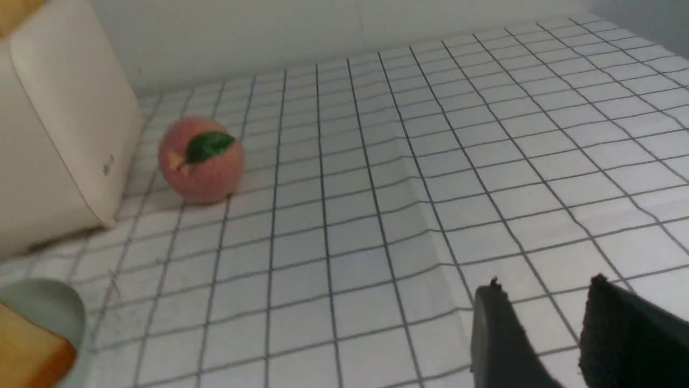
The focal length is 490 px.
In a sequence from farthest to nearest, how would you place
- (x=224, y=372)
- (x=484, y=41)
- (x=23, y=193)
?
(x=484, y=41), (x=23, y=193), (x=224, y=372)

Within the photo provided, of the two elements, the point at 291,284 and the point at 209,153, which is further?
the point at 209,153

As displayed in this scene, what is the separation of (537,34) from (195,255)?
55.2 cm

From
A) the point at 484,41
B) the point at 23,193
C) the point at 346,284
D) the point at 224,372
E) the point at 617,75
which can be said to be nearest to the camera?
the point at 224,372

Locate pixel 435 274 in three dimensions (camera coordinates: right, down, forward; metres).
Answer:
(0.058, 0.052, 0.352)

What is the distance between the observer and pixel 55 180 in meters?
0.428

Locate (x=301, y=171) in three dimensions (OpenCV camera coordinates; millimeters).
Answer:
(-55, -32, 504)

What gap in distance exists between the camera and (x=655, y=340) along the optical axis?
90mm

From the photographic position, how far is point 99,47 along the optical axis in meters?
0.553

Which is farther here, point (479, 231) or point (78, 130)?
point (78, 130)

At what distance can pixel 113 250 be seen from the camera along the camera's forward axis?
1.512 feet

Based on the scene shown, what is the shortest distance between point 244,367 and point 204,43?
21.09 inches

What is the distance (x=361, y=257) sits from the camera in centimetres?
38.3

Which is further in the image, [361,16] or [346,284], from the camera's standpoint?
[361,16]

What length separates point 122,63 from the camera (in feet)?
2.370

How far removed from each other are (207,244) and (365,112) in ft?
0.839

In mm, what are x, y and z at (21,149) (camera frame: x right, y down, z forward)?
(-274, -44, 403)

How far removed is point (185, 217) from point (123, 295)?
0.098m

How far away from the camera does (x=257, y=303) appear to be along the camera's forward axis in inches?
14.51

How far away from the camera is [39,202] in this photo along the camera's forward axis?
1.405 ft

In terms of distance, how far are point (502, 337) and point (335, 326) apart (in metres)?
0.257

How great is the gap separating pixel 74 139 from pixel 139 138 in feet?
0.559

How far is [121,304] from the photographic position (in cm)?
40.2
